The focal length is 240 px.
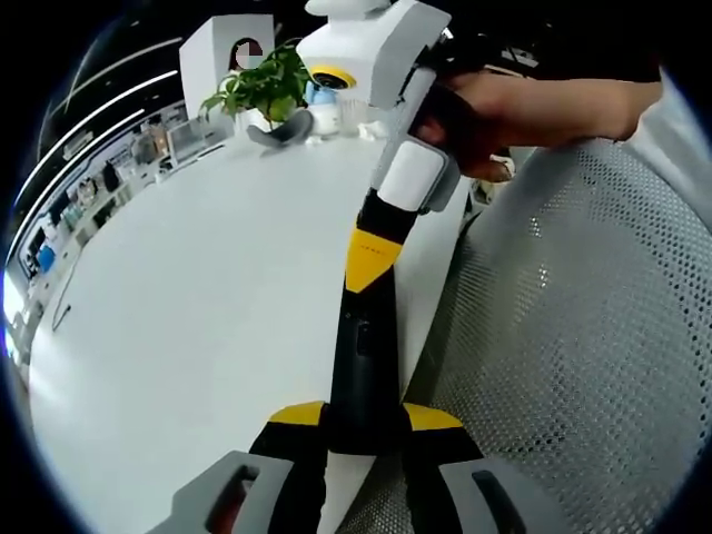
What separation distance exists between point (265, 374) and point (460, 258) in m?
0.195

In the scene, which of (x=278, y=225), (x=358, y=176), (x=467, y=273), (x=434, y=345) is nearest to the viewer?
(x=434, y=345)

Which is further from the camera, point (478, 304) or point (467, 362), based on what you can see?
point (478, 304)

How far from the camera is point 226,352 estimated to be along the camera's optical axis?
146 millimetres

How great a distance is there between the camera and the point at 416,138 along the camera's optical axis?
0.093 metres

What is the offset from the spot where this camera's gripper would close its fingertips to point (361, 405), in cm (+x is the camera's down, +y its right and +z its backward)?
(0.6, -0.1, 2.2)

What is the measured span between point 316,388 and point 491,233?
0.183m

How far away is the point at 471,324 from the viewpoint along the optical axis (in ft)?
0.530

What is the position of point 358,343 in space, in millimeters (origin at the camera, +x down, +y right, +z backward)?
(32, -6, -133)

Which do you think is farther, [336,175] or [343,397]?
[336,175]

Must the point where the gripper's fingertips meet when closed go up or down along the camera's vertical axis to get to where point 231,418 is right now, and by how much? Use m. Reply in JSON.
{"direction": "down", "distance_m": 0.033}

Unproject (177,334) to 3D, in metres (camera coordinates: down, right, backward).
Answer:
(0.041, -0.168, -0.154)

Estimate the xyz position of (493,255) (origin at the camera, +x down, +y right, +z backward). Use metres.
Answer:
(-0.026, 0.101, -0.171)

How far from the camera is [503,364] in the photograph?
0.122 m

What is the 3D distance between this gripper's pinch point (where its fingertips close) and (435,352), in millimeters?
60

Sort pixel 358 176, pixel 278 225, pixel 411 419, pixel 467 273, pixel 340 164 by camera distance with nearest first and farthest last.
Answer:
pixel 411 419
pixel 467 273
pixel 278 225
pixel 358 176
pixel 340 164

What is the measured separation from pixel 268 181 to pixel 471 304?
0.355 meters

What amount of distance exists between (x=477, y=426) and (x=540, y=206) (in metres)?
0.152

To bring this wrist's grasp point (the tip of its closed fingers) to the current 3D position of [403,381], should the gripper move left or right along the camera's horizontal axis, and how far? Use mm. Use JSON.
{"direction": "right", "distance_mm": 23}

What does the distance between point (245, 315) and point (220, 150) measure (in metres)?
0.827

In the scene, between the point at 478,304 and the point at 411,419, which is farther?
the point at 478,304

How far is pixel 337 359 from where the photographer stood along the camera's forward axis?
5.13 inches

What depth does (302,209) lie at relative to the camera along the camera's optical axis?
0.267 m

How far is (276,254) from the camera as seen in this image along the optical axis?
214 millimetres

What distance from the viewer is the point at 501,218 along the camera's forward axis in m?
0.173

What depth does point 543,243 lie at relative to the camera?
12.1 centimetres

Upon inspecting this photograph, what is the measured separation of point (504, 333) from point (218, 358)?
199mm
